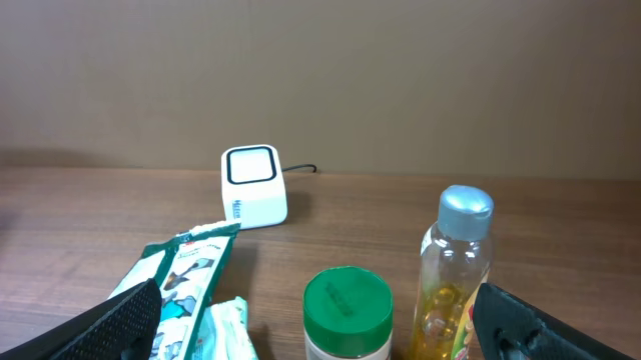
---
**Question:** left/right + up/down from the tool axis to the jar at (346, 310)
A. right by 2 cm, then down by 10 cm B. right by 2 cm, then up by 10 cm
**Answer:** A

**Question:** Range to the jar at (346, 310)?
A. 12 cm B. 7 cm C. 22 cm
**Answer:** C

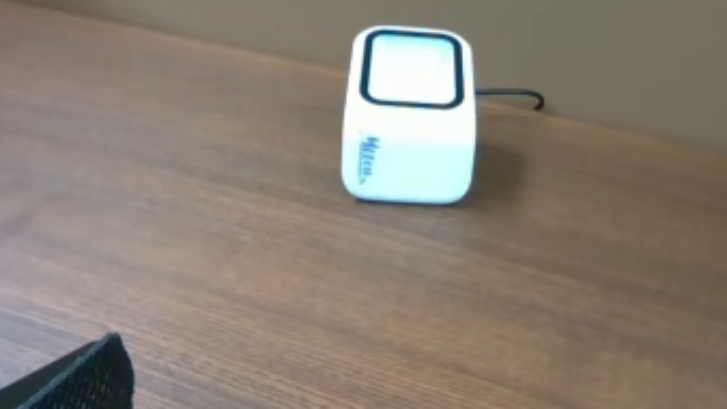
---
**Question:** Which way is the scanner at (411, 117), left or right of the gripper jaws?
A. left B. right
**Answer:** A

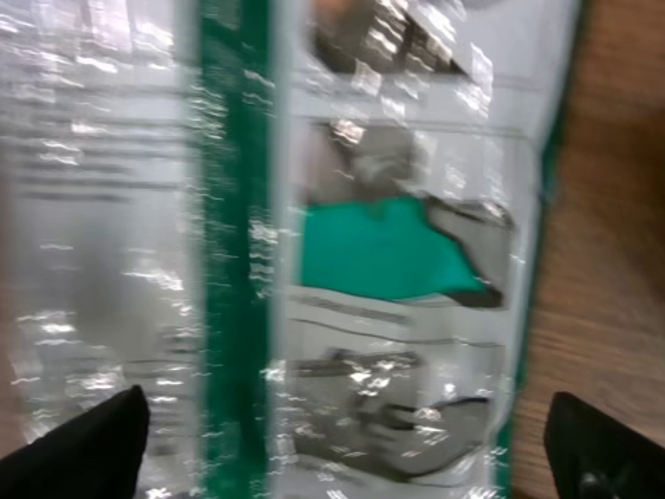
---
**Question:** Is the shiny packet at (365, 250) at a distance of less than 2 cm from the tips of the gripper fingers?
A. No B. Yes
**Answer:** A

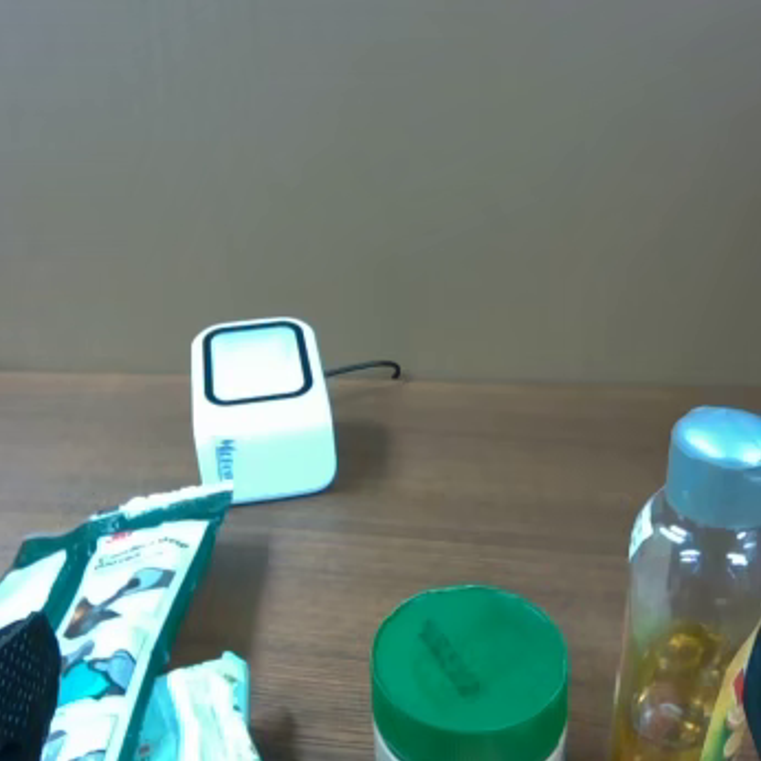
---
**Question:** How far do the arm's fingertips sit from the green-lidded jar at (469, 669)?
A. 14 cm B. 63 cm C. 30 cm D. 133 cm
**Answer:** A

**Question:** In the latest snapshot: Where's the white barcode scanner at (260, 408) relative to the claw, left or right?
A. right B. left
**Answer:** B

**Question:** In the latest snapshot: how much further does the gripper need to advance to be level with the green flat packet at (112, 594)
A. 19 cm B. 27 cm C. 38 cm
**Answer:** A

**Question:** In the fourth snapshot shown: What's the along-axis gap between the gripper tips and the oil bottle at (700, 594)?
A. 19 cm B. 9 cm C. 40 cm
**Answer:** B

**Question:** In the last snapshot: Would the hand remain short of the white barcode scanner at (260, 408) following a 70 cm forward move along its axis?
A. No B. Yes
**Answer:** A

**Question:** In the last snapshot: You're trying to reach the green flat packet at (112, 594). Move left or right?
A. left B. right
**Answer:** A

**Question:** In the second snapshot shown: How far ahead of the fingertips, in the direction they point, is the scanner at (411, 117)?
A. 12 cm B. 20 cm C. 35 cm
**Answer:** C

